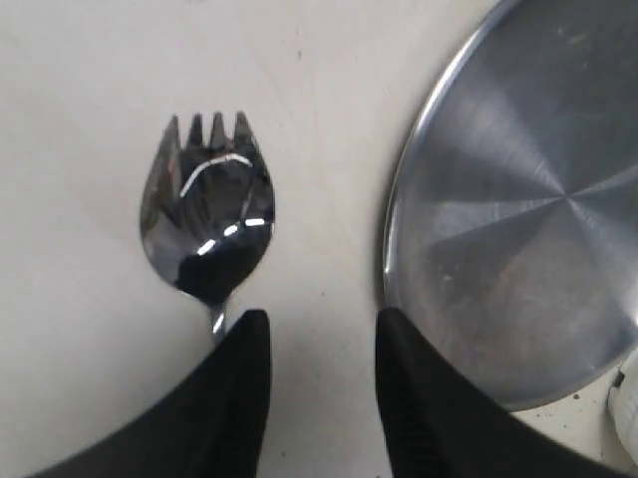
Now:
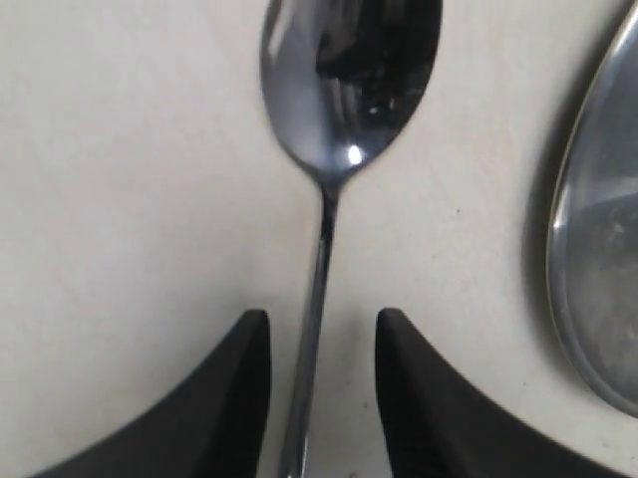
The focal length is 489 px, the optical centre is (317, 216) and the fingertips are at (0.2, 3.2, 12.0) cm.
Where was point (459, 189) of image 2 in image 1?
[319, 279]
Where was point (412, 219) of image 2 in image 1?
[288, 308]
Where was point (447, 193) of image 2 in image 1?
[311, 284]
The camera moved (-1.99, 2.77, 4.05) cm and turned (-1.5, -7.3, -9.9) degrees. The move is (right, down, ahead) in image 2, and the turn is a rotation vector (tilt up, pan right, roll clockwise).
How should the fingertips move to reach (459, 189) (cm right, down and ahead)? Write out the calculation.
Same point in image 1: (319, 279)
Lens distortion: small
Corrected for the turn = (319, 279) rotated by (1.5, 7.3, 9.9) degrees = (371, 271)
Parallax in x = 371 - 459 = -88 px
Pixels from centre = 371 - 317 = 54 px
Depth = (focal length × move right - pixels from centre × move ahead) / parallax = (489 × (-1.99) - 54 × 4.05) / (-88) = (-973.11 - 218.7) / (-88) = -1191.81 / (-88) = 13.5 cm
Right of the camera = (x - centre x) × depth / focal length = (459 - 317) × 13.5 / 489 = 3.9 cm
Down from the camera = (y - centre y) × depth / focal length = (189 - 216) × 13.5 / 489 = -0.7 cm
From the fingertips = (right, down, depth) - fingertips = (3.9, -0.7, 13.5) - (0.2, 3.2, 12.0) = (3.7, -3.9, 1.5) cm
Would closing now pinch that exact spot? no
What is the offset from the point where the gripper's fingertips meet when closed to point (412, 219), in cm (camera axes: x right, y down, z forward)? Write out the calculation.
Same point in image 1: (288, 308)
Lens distortion: small
Corrected for the turn = (288, 308) rotated by (1.5, 7.3, 9.9) degrees = (336, 294)
Parallax in x = 336 - 412 = -76 px
Pixels from centre = 336 - 317 = 19 px
Depth = (focal length × move right - pixels from centre × move ahead) / parallax = (489 × (-1.99) - 19 × 4.05) / (-76) = (-973.11 - 76.95) / (-76) = -1050.06 / (-76) = 13.8 cm
Right of the camera = (x - centre x) × depth / focal length = (412 - 317) × 13.8 / 489 = 2.7 cm
Down from the camera = (y - centre y) × depth / focal length = (219 - 216) × 13.8 / 489 = 0.1 cm
From the fingertips = (right, down, depth) - fingertips = (2.7, 0.1, 13.8) - (0.2, 3.2, 12.0) = (2.5, -3.1, 1.8) cm
Would closing now pinch that exact spot? no
